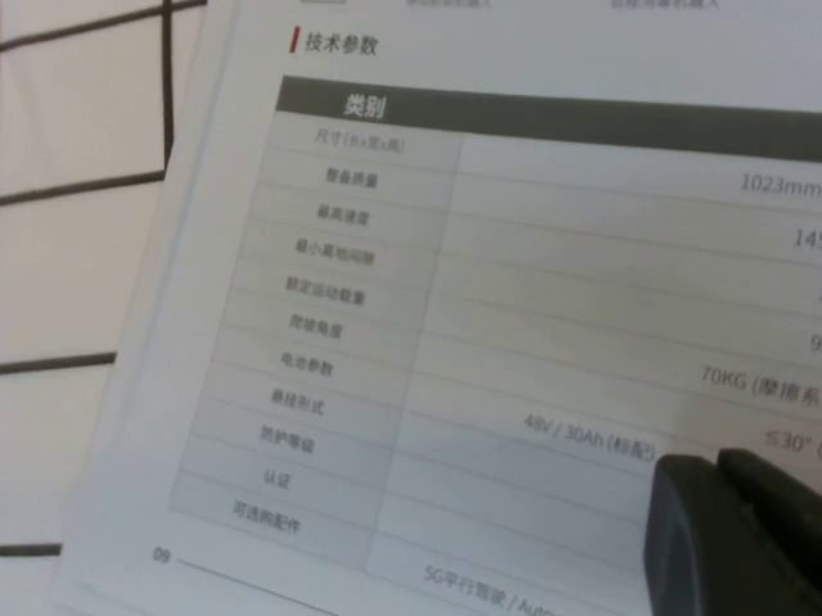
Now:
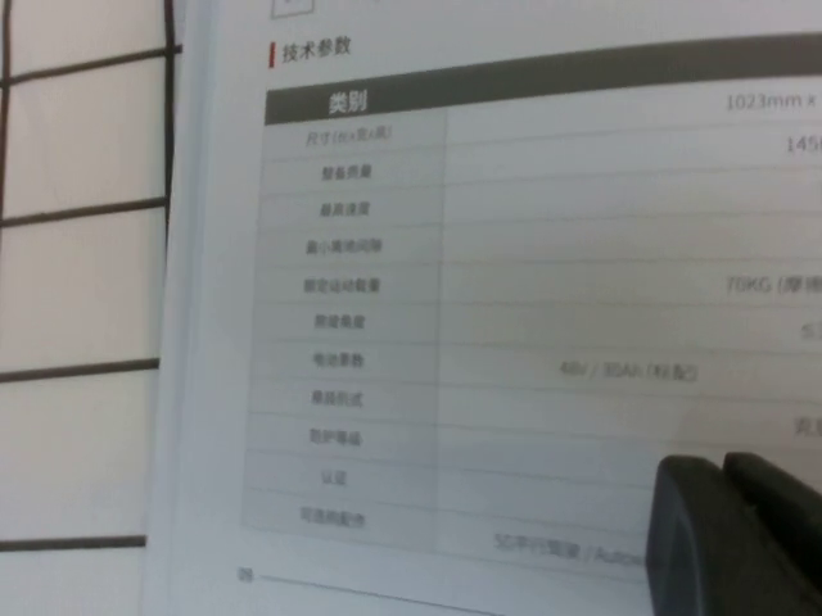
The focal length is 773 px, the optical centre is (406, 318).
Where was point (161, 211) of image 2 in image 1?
[157, 186]
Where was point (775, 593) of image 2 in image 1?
on the gripper
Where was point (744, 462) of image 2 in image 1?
on the gripper
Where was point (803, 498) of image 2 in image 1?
on the gripper
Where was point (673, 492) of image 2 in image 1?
on the gripper
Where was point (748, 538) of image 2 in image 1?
on the gripper
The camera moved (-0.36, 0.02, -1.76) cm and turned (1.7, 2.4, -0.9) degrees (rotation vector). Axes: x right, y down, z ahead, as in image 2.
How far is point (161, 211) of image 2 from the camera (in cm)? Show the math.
Same point in image 1: (157, 186)
Lens distortion: small
Corrected for the turn = (157, 186) rotated by (-1.7, -2.4, 0.9) degrees = (124, 204)
Disparity in x = 124 - 161 = -37 px
Pixels from centre = 124 - 406 = -282 px
Depth = (focal length * move right - pixels from centre * move ahead) / disparity = (773 * (-0.36) - (-282) * (-1.76)) / (-37) = (-278.28 - 496.32) / (-37) = -774.6 / (-37) = 20.9 cm
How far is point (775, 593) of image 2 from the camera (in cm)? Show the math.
Same point in image 1: it moves with the camera, so can't triangulate
Depth ≈ 7.5 cm
